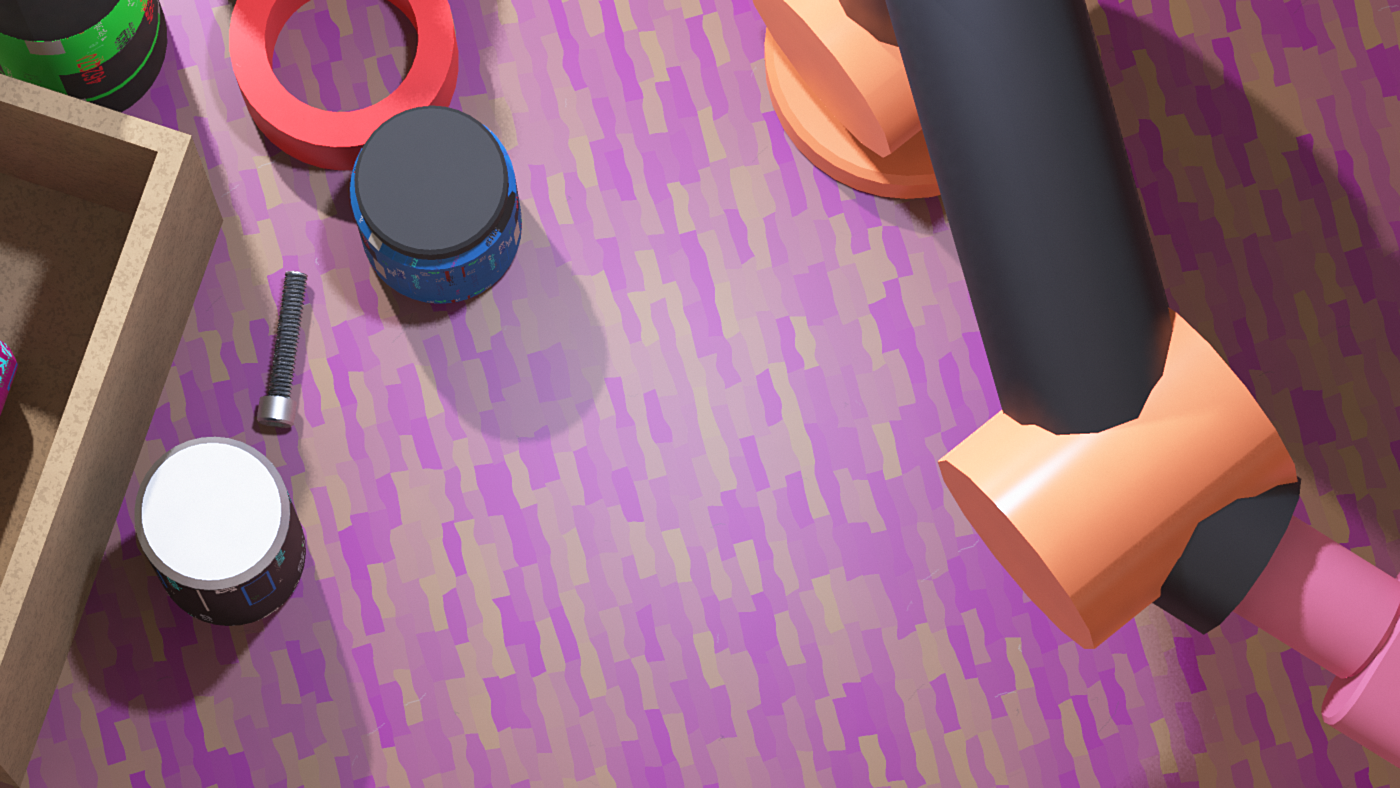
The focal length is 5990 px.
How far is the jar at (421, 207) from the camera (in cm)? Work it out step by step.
True span ≈ 8.0 cm
Endpoints: (357, 225), (516, 183)
Apparent span = √((516 − 357)² + (225 − 183)²) = 164 px
Depth = focal length × true span ÷ apparent span = 5990 × 8.0 ÷ 164 = 292.2 cm
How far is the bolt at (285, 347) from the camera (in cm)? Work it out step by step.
True span ≈ 7.9 cm
Endpoints: (274, 426), (296, 271)
Apparent span = √((296 − 274)² + (426 − 271)²) = 157 px
Depth = focal length × true span ÷ apparent span = 5990 × 7.9 ÷ 157 = 301.4 cm
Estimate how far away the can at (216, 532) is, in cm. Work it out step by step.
True span ≈ 7.3 cm
Endpoints: (150, 561), (291, 501)
Apparent span = √((291 − 150)² + (561 − 501)²) = 153 px
Depth = focal length × true span ÷ apparent span = 5990 × 7.3 ÷ 153 = 285.8 cm
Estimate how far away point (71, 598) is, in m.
2.896
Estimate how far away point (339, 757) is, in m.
2.925
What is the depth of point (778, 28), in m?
2.882
